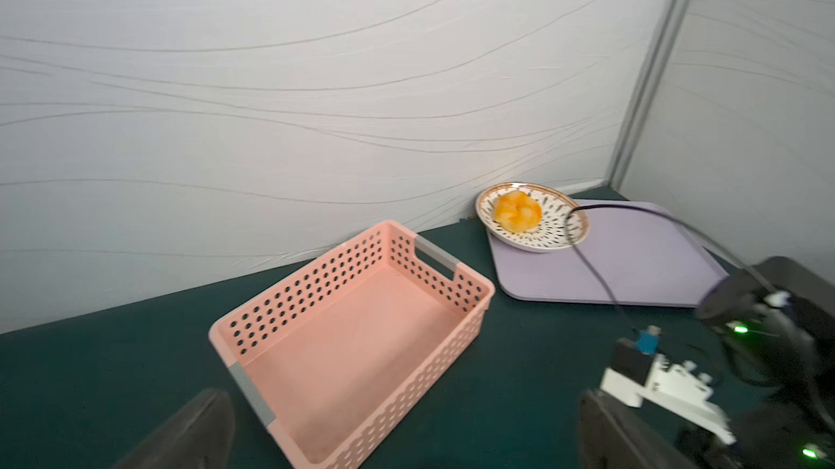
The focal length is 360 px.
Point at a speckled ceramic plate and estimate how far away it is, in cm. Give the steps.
Position in the image: (546, 237)
Opposite edges: (476, 201), (587, 233)
Apparent size = √((587 − 476)² + (233 − 201)²) = 116 px
Physical size ≈ 20.4 cm
Depth = focal length × physical size / apparent size = 360 × 20.4 / 116 = 63.3 cm
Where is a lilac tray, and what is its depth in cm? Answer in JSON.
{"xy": [657, 269], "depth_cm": 61.3}
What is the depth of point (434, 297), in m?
0.55
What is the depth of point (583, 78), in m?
0.70
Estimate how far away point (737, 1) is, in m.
0.60
